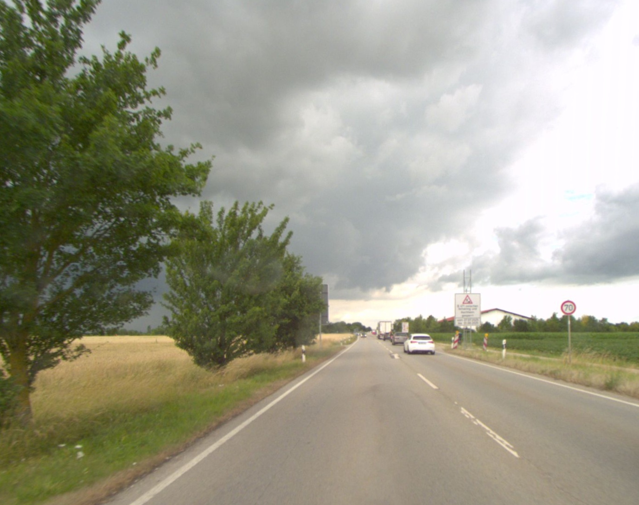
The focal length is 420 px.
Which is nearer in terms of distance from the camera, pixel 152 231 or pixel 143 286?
pixel 152 231

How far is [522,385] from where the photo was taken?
11712 millimetres

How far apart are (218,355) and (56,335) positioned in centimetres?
748

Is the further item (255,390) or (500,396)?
(255,390)

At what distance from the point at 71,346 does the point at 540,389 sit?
11.1m

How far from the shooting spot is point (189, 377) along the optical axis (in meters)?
15.3

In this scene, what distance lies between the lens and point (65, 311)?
22.1 feet

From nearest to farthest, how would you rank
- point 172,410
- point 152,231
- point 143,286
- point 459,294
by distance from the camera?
point 152,231 < point 172,410 < point 143,286 < point 459,294

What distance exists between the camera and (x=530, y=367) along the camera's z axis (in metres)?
15.0

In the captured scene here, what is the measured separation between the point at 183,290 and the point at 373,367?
28.7 ft

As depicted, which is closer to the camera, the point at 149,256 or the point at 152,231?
the point at 152,231

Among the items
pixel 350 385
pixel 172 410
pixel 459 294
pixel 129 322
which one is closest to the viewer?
pixel 129 322

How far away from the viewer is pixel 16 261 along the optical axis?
6582 millimetres

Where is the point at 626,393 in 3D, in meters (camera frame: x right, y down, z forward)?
(7.34, 3.29, 8.93)

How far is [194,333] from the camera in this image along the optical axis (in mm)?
13813

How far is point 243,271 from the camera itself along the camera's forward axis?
1453 cm

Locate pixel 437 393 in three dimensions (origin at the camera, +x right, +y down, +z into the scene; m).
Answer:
(3.05, 3.59, 10.14)

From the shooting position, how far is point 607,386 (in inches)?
374

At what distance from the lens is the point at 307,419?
7.77 m

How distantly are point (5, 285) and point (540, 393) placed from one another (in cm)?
1148

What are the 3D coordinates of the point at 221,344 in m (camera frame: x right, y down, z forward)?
(-3.54, 3.44, 15.73)

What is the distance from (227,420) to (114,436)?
6.09 ft

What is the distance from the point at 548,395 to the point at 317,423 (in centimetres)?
633
